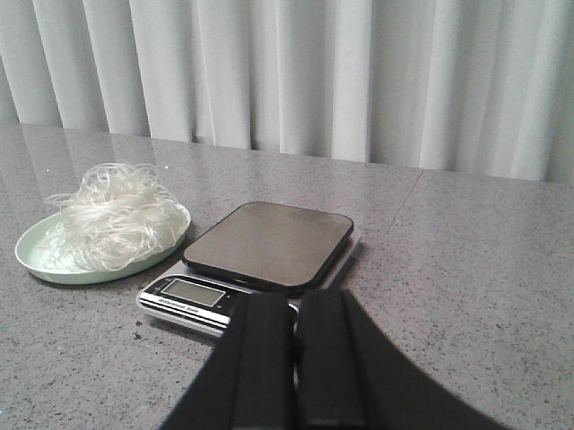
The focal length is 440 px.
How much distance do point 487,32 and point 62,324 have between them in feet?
2.081

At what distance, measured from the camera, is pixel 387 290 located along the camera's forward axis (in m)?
0.414

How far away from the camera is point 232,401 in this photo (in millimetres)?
71

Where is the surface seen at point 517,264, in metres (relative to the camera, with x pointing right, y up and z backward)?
(0.233, -0.060, -0.445)

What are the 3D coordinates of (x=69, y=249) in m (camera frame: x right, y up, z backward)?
(-0.218, -0.045, -0.451)

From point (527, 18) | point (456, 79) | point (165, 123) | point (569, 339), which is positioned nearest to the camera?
point (569, 339)

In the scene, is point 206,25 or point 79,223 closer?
point 79,223

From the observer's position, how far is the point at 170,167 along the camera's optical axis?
0.760 meters

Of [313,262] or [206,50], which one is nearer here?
[313,262]

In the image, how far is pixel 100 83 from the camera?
94.2cm

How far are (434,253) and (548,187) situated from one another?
0.266 meters

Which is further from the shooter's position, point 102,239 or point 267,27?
point 267,27

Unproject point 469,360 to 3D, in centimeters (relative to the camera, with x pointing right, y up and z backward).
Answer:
(13.8, -11.6, -33.2)

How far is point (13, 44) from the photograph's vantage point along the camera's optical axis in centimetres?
99.1

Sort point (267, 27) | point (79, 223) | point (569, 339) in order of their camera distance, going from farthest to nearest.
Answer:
point (267, 27) > point (79, 223) > point (569, 339)

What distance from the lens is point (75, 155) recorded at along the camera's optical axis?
2.756ft

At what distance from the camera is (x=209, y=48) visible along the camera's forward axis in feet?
2.573

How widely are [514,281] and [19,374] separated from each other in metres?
0.429

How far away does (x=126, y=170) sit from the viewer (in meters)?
0.508

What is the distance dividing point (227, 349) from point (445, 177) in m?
0.641

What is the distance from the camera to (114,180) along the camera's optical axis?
480mm

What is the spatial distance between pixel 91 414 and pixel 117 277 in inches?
6.19

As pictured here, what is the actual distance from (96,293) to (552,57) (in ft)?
2.031
